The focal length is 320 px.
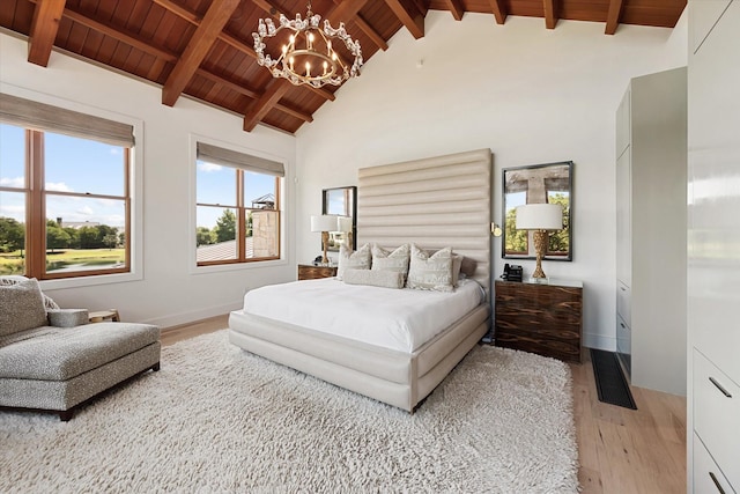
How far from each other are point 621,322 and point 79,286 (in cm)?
570

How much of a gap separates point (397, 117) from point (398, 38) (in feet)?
4.01

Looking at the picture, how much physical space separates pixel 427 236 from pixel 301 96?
326 cm

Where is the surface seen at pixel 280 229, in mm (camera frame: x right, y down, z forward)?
(-1677, -325, 5930)

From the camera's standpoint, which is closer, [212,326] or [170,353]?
[170,353]

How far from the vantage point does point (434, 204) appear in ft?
13.9

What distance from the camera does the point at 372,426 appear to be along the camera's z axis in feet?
6.74

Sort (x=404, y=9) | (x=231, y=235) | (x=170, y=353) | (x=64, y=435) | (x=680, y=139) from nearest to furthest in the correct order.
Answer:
(x=64, y=435) → (x=680, y=139) → (x=170, y=353) → (x=404, y=9) → (x=231, y=235)

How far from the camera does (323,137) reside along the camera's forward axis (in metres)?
5.70

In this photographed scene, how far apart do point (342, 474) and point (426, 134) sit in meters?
4.12

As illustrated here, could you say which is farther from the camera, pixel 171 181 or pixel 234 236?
pixel 234 236

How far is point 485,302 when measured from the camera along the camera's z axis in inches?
148

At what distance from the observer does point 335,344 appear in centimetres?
246

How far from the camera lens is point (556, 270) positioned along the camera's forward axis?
12.0 ft

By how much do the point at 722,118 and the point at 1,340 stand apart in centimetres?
433

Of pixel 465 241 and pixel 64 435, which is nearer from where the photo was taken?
pixel 64 435

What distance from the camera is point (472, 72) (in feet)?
13.7

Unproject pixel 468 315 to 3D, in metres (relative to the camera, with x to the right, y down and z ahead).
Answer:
(1.00, 0.69, 3.21)

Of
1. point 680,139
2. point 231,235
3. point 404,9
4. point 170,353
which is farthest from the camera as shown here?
point 231,235

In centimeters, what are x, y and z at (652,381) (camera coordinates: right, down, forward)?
(227, 108, 255)

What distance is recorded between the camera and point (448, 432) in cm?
199

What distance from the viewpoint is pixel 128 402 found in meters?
2.34

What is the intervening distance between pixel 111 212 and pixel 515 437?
15.8 feet
